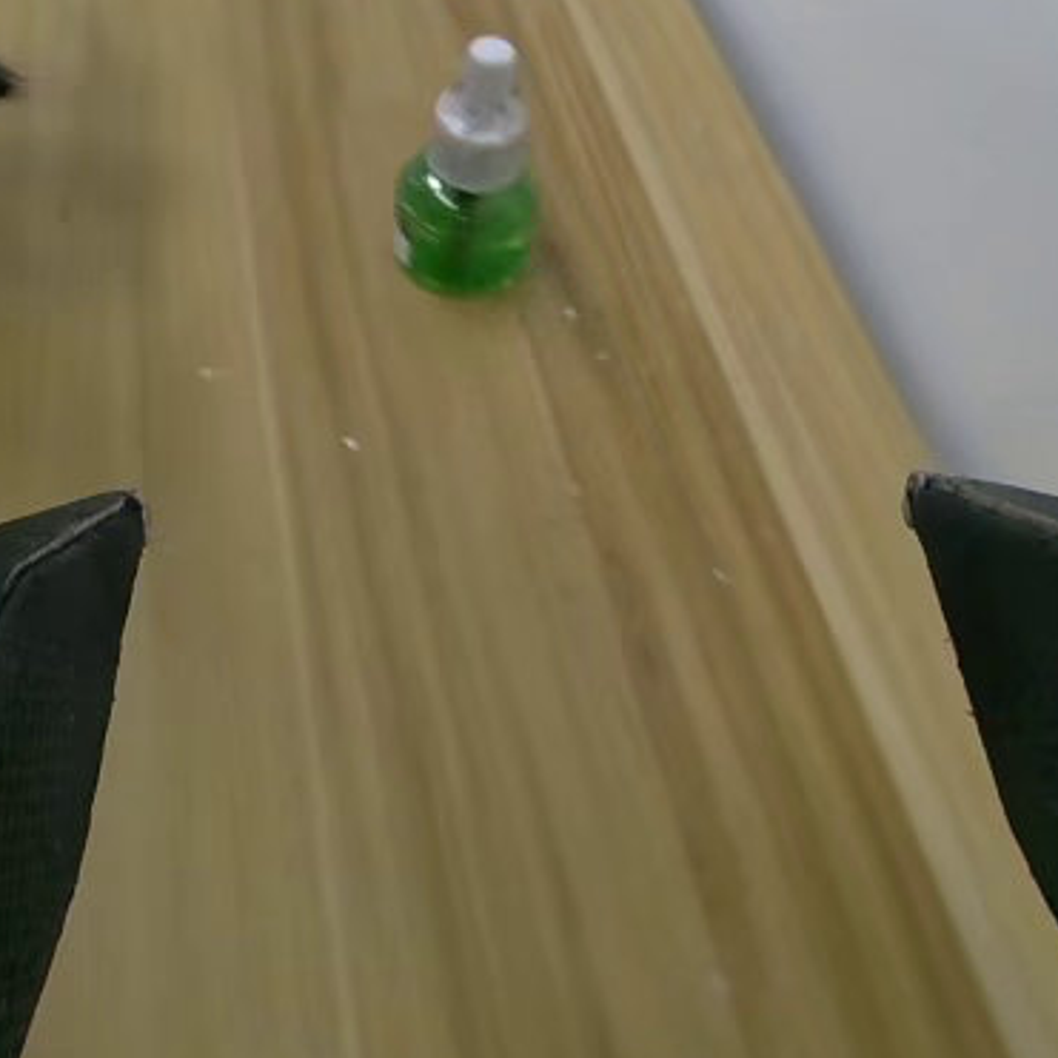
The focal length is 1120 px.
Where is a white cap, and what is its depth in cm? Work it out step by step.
Location: (480, 118)
Opposite edges: (475, 189), (486, 38)
Span in the image = √((486 - 475)² + (189 - 38)²) = 151 px
Real span ≈ 4.0 cm
Depth = focal length × real span / span in the image = 1120 × 4.0 / 151 = 29.7 cm
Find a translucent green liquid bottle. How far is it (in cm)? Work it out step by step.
Location: (469, 206)
Opposite edges: (462, 295), (476, 42)
Span in the image = √((476 - 462)² + (295 - 42)²) = 253 px
Real span ≈ 7.0 cm
Depth = focal length × real span / span in the image = 1120 × 7.0 / 253 = 31.0 cm
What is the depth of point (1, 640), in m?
0.072
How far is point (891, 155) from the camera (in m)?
0.369
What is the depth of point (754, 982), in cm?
22.2
